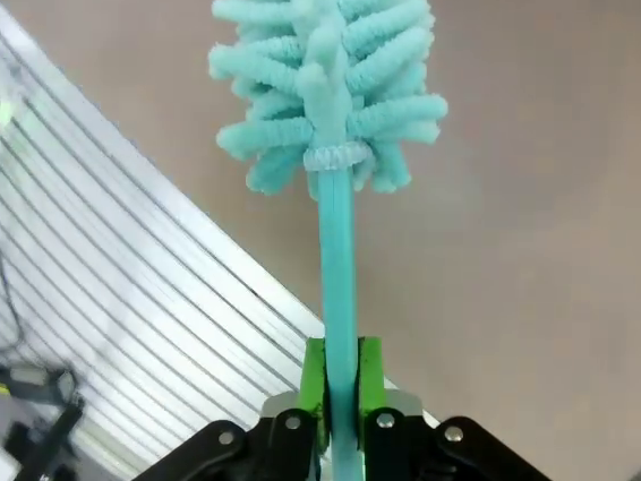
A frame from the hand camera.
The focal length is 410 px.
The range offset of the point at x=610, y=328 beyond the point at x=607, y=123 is 4.8 centimetres.
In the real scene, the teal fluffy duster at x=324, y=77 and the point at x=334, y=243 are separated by 4.4 centimetres, point to point.
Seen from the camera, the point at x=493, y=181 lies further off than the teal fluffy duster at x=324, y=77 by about 17.4 centimetres.
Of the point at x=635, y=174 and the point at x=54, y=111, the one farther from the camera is the point at x=54, y=111.
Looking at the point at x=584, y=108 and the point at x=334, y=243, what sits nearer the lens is the point at x=334, y=243.
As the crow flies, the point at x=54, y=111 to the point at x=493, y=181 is 45.0 centimetres.
